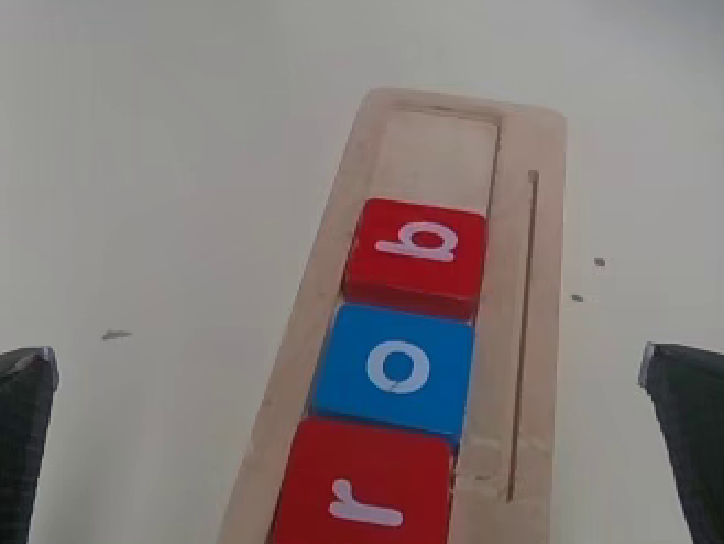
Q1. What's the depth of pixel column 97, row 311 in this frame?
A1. 8.5in

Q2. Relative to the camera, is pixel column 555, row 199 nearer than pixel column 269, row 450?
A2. no

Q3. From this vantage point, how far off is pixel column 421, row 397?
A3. 7.2in

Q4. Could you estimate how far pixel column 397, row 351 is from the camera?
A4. 7.6in

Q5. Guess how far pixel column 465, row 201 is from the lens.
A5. 9.6in

